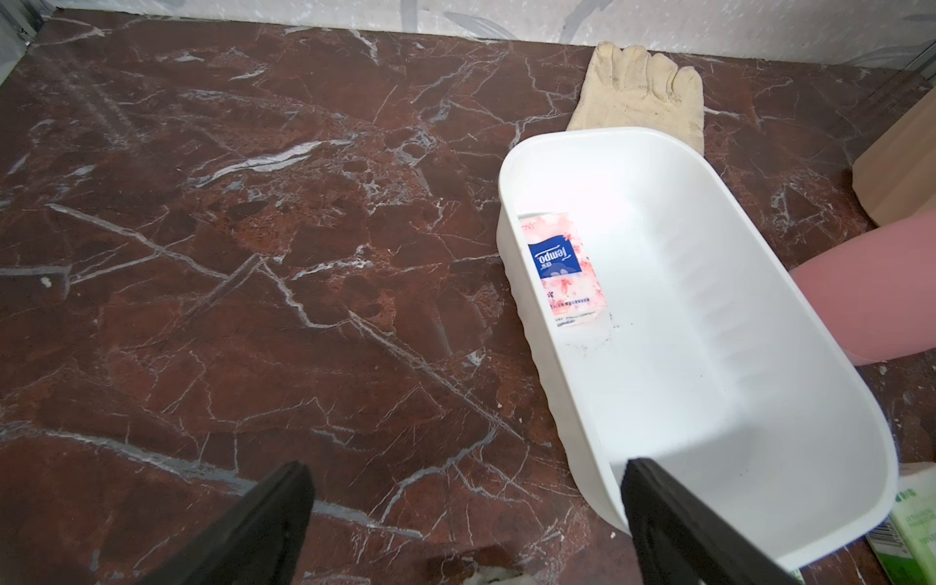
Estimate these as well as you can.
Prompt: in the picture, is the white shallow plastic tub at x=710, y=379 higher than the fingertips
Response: Yes.

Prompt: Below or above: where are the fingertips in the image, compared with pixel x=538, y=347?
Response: The fingertips appear below pixel x=538, y=347 in the image.

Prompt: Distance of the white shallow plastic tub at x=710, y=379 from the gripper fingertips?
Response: Distance is 22.3 centimetres.

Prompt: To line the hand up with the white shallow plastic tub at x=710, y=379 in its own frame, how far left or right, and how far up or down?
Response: Move the gripper 17.4 centimetres to the right and 7.1 centimetres down.

